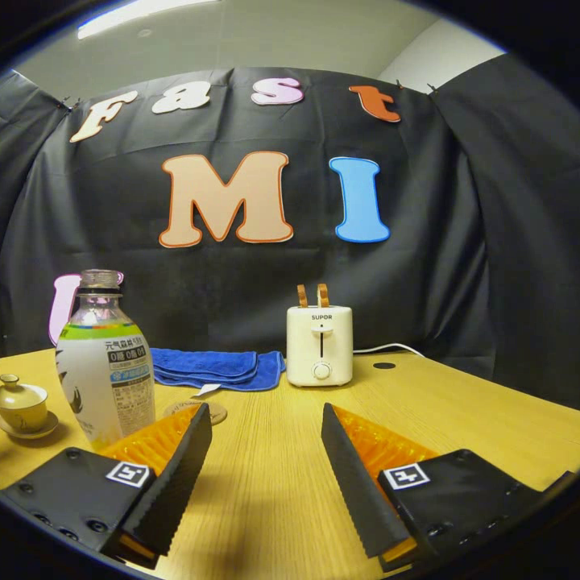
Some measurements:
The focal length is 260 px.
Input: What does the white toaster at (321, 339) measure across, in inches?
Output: 4.8 in
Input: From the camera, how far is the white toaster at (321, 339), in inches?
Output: 18.1 in
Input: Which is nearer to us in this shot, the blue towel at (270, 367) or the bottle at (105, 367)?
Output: The bottle
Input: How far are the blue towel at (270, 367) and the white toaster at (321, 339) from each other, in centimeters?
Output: 19.2 cm
